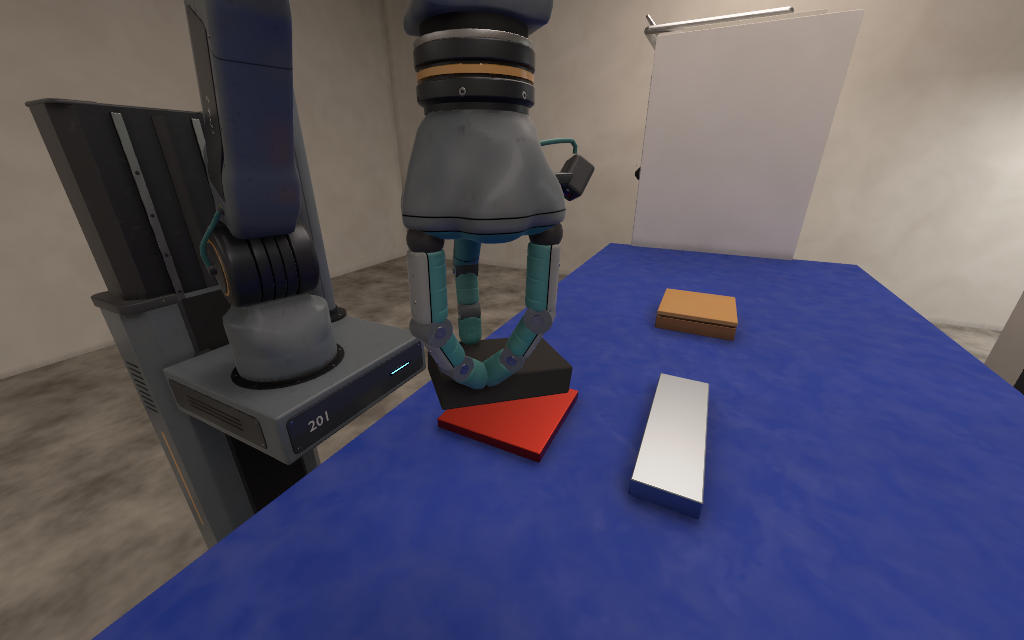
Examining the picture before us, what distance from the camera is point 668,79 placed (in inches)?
56.42

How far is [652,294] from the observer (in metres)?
1.091

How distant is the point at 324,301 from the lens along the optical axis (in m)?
0.624

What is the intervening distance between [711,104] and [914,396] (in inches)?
47.43

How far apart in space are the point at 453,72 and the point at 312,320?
20.31 inches

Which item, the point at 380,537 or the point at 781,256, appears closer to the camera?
the point at 380,537

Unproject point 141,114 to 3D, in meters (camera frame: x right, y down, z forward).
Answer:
(-0.532, -0.295, 0.548)

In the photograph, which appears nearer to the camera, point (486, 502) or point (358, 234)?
point (486, 502)

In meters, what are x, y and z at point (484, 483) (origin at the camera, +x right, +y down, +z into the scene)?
(-0.033, 0.195, 0.456)

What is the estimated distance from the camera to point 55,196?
2.300 meters

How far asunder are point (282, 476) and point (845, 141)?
3982 mm

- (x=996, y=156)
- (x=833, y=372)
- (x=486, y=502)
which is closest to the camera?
(x=486, y=502)

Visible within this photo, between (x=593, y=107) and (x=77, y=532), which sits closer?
(x=77, y=532)

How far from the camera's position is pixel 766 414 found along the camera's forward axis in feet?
1.898

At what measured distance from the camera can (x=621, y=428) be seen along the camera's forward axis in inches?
21.62

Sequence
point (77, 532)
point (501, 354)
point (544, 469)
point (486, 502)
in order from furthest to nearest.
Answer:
1. point (77, 532)
2. point (544, 469)
3. point (486, 502)
4. point (501, 354)

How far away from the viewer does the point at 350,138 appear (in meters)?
4.044

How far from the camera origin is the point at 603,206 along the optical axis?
3.803 m

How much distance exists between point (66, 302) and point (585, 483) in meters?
3.518

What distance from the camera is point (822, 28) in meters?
1.209

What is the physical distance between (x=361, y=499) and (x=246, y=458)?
49.9 centimetres

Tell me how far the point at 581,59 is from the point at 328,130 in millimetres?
2524

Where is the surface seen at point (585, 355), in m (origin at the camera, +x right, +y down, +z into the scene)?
(0.145, 0.070, 0.753)
